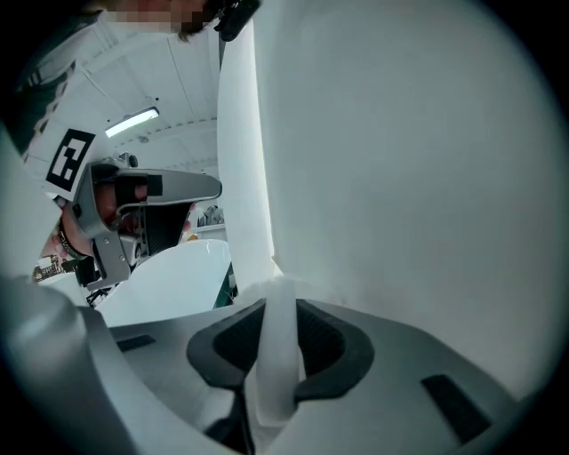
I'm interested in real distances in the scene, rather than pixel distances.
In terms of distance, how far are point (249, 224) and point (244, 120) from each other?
419mm

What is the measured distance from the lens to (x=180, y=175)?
10.3 centimetres

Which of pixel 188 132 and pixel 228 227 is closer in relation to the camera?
pixel 228 227

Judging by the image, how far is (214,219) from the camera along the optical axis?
1.288 meters

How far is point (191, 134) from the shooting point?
71.46 inches

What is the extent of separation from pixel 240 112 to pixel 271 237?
0.530 metres

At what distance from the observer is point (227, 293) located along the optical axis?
21.62 inches

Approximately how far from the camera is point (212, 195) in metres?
0.131

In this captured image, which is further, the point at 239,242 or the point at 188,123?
the point at 188,123

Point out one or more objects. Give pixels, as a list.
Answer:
- white handle [273,350]

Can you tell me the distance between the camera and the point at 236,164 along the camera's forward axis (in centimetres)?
44.7

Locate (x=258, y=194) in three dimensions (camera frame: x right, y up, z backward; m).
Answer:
(-0.103, 0.139, -0.480)

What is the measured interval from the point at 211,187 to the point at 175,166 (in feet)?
14.277

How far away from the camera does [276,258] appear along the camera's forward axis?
0.497 metres

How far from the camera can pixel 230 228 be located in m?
0.469

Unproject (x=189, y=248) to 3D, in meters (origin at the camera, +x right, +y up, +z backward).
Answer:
(-0.631, -0.108, -0.768)

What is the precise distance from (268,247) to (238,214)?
168mm

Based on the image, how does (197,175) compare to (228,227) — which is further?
(228,227)
